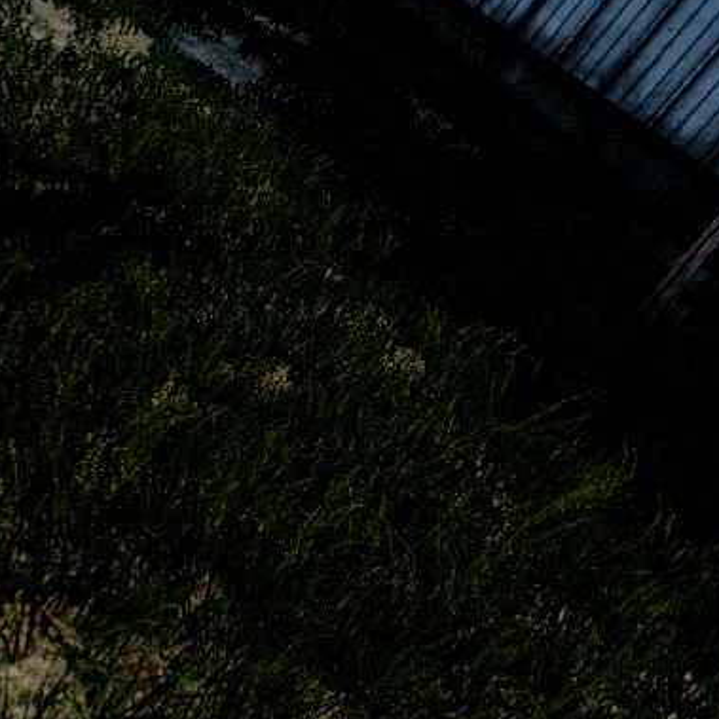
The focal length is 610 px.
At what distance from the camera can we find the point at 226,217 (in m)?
5.06

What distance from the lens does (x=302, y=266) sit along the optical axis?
4620 mm

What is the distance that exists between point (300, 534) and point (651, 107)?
12.5 m

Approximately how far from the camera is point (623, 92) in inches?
472

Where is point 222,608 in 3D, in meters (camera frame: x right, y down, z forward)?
(-0.52, 0.97, 2.70)

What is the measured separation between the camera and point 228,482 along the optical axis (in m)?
2.97

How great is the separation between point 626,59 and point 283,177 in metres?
9.74

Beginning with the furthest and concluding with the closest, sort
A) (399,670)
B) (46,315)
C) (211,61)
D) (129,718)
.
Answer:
(211,61), (46,315), (399,670), (129,718)

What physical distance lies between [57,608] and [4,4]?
6.50m

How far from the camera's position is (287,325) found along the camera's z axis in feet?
14.5

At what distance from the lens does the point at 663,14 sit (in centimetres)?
1139

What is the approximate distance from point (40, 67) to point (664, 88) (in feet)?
37.3

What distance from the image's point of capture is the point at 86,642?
261cm

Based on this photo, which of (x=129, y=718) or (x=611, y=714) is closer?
(x=129, y=718)

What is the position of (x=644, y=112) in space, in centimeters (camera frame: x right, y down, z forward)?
(608, -528, 1171)

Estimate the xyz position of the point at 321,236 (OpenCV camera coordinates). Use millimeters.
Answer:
(-338, -1212, 5799)

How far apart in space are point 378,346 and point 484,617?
6.70ft

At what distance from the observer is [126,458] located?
312 centimetres

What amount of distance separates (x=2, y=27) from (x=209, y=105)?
2.14 meters

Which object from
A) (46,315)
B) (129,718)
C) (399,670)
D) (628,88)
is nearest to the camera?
(129,718)

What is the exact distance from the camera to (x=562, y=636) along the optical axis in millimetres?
3405

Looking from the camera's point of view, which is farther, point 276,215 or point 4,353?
point 276,215

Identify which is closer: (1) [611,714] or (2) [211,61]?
(1) [611,714]
